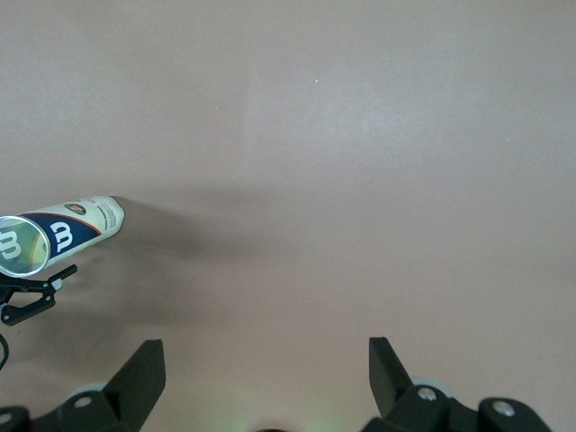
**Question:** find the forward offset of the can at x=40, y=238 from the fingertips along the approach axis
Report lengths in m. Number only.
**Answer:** 0.279

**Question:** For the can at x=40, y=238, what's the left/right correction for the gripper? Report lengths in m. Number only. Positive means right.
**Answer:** -0.303

